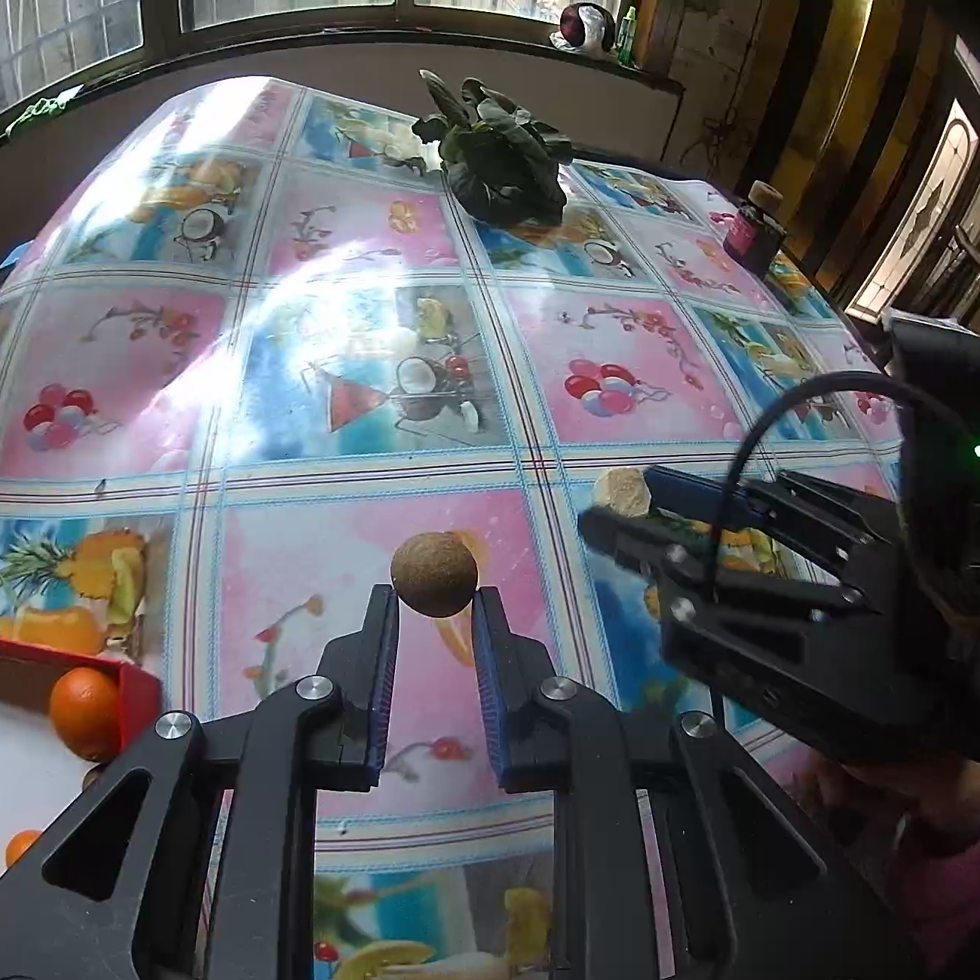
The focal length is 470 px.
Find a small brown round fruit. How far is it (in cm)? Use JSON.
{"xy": [436, 573], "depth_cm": 11.7}
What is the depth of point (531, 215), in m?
0.332
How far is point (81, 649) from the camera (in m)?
0.145
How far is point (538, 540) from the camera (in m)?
0.186
